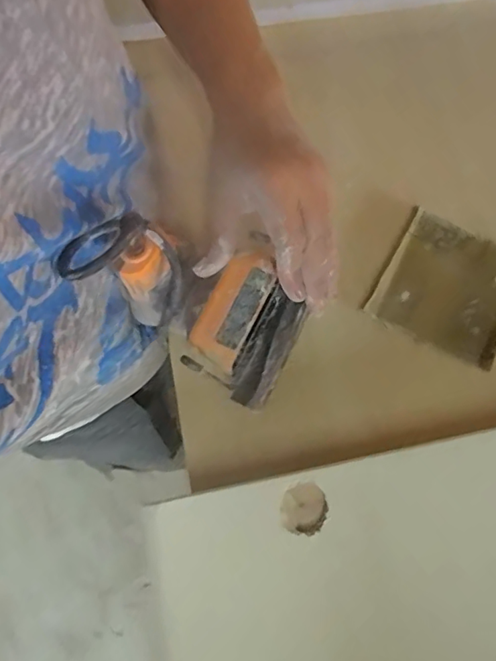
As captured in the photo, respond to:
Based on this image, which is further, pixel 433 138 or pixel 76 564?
pixel 76 564

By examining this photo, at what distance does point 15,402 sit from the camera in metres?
0.281

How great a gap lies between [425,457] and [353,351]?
10.2 cm

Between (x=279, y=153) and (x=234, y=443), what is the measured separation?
23.9 cm

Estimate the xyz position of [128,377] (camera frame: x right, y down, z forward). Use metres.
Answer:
(-0.095, 0.035, 0.441)

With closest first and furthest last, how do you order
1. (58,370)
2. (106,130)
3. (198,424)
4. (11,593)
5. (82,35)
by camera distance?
(82,35), (106,130), (58,370), (198,424), (11,593)

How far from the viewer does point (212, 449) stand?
441mm

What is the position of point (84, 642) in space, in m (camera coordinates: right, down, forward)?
(-0.366, 0.702, 1.328)

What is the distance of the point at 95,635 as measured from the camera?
1337 millimetres

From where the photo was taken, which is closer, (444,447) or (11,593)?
(444,447)

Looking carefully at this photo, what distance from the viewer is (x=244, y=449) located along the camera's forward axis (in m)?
0.439

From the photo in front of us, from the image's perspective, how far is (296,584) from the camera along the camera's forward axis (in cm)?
37.5

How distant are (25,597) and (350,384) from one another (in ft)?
4.048

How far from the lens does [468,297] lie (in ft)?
1.456

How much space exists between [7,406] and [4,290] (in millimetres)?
67

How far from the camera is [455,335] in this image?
44.3cm

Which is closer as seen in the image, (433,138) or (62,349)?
(62,349)

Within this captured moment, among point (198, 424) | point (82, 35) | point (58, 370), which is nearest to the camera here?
point (82, 35)

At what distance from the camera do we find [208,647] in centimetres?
36.9

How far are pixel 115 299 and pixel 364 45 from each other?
35.8 centimetres

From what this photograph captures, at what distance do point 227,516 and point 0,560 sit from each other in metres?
1.216

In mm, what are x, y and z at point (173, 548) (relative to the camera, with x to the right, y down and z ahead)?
(-49, 147, 386)

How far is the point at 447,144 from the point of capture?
0.479 m
